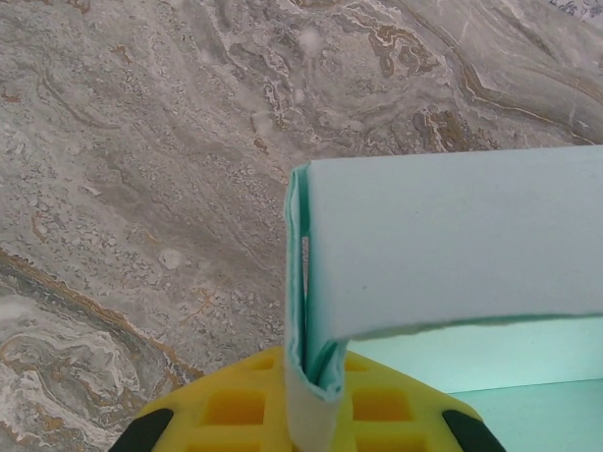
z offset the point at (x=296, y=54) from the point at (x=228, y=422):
18.7cm
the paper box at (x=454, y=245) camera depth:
5.6cm
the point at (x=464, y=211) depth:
6.0cm
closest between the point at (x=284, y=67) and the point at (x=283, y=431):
the point at (x=283, y=431)
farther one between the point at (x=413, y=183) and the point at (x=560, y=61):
the point at (x=560, y=61)
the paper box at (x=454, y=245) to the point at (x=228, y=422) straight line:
4.8cm
